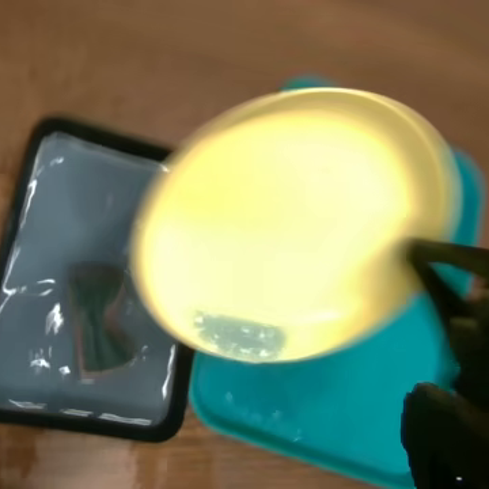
Q1. Along the tool's pointing axis, how far past the tip is the teal tray located at column 314, row 409? Round it. Reply in plain English.
A1. I'd say 27 centimetres.

Q2. Should the end effector go left or right so it's aligned with the teal tray located at column 314, row 409? Reply in plain English.
A2. Right for the teal tray located at column 314, row 409.

